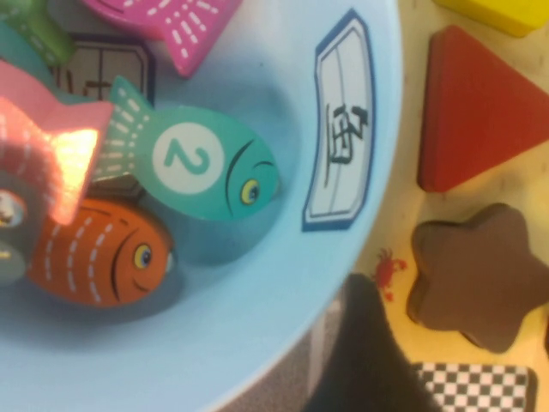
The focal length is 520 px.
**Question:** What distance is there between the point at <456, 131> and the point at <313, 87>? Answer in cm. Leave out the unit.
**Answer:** 3.4

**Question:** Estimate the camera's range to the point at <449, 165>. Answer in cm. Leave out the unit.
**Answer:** 11.6

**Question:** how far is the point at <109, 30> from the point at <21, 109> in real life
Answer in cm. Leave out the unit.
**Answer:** 3.7

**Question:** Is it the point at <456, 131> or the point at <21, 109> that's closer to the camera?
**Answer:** point at <21, 109>

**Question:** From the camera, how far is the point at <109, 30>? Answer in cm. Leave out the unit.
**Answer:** 11.8

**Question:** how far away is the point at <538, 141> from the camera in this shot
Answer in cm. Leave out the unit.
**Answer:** 11.7

